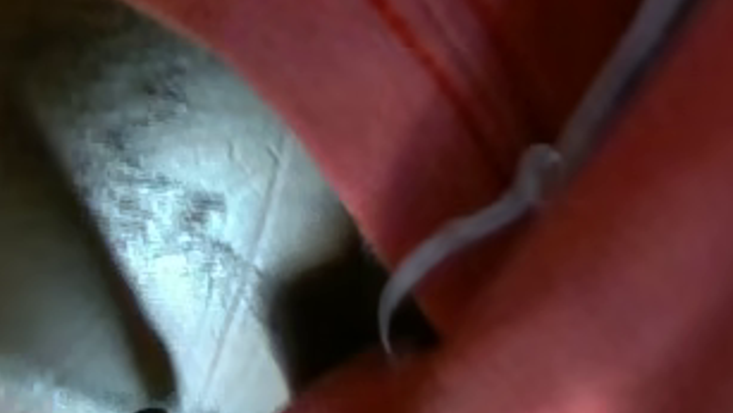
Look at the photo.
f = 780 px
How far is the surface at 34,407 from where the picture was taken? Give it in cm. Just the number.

9.2

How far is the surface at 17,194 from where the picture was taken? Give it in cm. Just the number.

7.3

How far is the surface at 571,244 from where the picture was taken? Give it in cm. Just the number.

6.6

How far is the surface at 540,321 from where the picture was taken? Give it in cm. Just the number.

6.9

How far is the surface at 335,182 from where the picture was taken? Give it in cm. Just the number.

7.1

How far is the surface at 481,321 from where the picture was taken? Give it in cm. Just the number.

7.2

